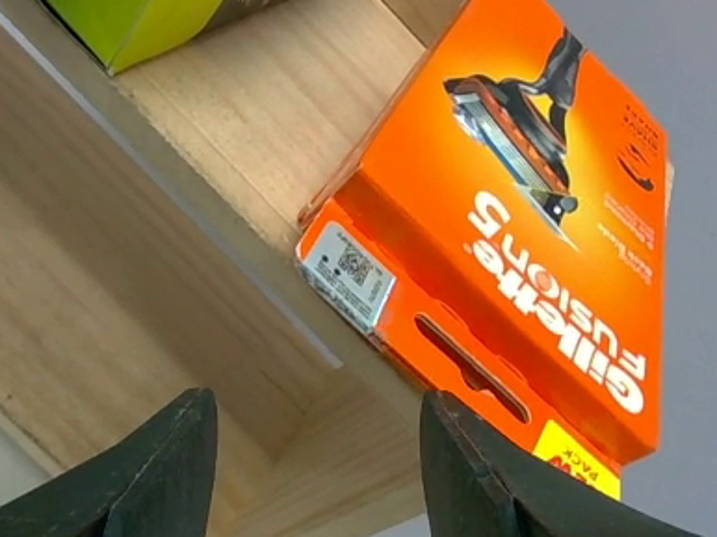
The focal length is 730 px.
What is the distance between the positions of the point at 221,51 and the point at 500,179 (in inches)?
5.17

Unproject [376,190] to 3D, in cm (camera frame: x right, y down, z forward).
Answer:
(0.4, -1.7, 16.0)

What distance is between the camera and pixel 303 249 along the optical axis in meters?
0.147

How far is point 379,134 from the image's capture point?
0.170 meters

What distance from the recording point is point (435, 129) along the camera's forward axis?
188 mm

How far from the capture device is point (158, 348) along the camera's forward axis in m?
0.445

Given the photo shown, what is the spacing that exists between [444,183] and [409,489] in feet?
0.456

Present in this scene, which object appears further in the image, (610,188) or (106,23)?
(610,188)

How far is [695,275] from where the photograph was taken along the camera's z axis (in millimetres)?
456

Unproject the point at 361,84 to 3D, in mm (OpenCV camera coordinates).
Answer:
(1, -81, 326)

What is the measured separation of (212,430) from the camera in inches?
5.48

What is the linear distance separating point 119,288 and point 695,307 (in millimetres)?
358

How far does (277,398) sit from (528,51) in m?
0.299

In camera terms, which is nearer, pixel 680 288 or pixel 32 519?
pixel 32 519

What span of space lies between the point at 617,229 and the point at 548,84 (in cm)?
5.9

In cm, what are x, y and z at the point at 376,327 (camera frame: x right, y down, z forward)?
(0.3, 1.2, 15.0)

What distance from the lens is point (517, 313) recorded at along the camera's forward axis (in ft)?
0.557

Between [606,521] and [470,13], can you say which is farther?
[470,13]

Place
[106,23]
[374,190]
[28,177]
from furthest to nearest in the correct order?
[28,177] → [106,23] → [374,190]

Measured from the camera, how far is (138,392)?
420 mm

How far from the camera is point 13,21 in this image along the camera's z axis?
23.6cm

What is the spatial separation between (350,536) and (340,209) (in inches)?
7.27

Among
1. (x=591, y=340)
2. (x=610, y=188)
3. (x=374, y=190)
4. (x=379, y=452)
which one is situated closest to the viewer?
(x=374, y=190)
